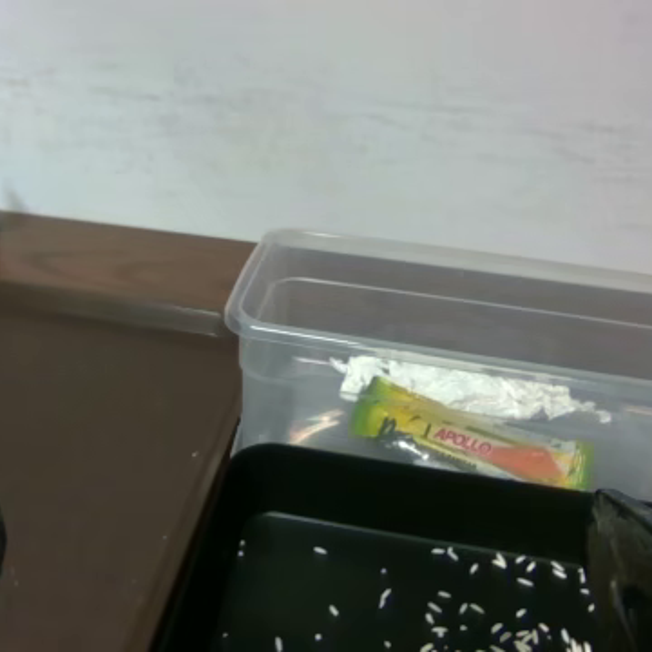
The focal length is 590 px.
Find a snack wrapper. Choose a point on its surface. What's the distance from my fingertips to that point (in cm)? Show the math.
Where the fingertips would meet: pixel (283, 539), depth ≈ 9.5 cm
Snack wrapper: pixel (477, 444), depth ≈ 30.8 cm
Forward = object depth - fingertip depth = 30.8 - 9.5 = 21.3 cm
Right of the fingertips ≈ 10.1 cm
Down from the fingertips ≈ 2.9 cm
Total distance = sqrt(forward^2 + right^2 + down^2) = sqrt(21.3^2 + 10.1^2 + 2.9^2) = 23.8 cm
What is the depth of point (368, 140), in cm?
54.7
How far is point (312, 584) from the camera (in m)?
0.277
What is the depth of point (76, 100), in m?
0.583
